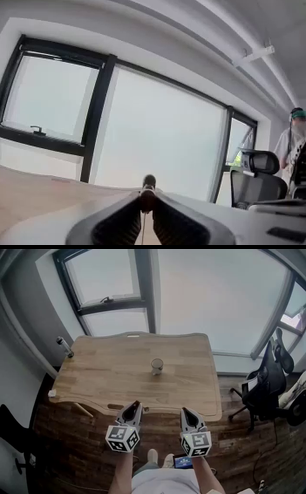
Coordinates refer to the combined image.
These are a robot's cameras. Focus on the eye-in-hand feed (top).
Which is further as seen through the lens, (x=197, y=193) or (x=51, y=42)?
(x=197, y=193)

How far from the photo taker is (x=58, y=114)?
1.002 m

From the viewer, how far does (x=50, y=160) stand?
3.074 feet

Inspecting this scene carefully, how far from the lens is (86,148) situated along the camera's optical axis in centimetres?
100.3

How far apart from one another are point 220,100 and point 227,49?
31.15 inches

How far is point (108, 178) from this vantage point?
1.157 m

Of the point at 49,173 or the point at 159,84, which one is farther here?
the point at 159,84

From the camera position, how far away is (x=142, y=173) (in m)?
1.297

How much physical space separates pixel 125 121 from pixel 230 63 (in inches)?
50.31

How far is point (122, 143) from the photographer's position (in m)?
1.231

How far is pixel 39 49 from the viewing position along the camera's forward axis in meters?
0.883

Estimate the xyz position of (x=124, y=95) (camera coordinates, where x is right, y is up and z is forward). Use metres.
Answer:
(-0.273, 0.269, 1.267)

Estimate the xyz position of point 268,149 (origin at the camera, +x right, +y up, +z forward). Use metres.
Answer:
(1.979, -0.442, 1.843)

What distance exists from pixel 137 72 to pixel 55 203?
125.2cm

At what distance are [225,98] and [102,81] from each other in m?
1.481

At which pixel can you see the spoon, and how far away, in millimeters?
(147,184), 109 millimeters

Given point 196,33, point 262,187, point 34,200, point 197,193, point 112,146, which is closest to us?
point 34,200

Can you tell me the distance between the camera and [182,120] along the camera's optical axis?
1.526m
